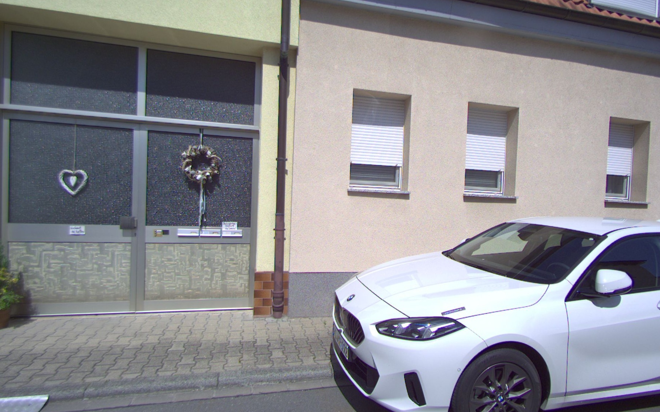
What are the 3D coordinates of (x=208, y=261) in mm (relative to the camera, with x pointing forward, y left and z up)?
(4654, 1573, -690)

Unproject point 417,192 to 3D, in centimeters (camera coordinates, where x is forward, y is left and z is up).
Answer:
(493, -121, 18)

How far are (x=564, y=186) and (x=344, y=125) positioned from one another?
11.7 feet

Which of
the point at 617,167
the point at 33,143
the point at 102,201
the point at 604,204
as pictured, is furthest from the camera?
the point at 617,167

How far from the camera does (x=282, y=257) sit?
459cm

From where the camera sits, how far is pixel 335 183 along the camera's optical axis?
4634 millimetres

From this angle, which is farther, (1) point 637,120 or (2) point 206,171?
(1) point 637,120

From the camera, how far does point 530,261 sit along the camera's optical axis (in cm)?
411

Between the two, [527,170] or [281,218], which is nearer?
[281,218]

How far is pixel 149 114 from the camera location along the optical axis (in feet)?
14.7

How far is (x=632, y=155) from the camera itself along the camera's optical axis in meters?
5.95

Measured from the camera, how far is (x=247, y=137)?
184 inches

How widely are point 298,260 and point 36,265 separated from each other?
10.2 ft

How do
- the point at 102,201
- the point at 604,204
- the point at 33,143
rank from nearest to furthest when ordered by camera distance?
the point at 102,201, the point at 33,143, the point at 604,204

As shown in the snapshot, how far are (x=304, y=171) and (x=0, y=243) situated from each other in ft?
11.9

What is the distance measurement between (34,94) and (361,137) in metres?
4.37

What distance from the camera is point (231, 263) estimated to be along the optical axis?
4741 millimetres

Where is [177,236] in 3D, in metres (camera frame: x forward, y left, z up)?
(4.57, 1.94, -0.38)

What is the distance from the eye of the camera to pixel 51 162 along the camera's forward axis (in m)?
5.07

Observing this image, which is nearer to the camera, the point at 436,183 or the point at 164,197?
the point at 164,197

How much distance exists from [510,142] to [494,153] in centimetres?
28

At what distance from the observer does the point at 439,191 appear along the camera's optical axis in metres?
4.97

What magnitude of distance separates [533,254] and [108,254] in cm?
508
